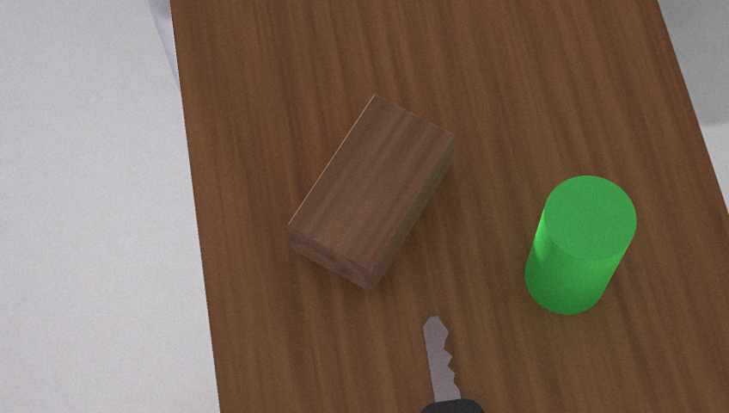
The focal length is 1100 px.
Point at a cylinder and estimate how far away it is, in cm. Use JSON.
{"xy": [578, 243], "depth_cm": 32.0}
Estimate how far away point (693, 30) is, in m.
1.107
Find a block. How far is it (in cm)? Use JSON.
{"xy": [371, 193], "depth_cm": 35.9}
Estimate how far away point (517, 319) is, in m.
0.364
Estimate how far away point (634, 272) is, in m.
0.370
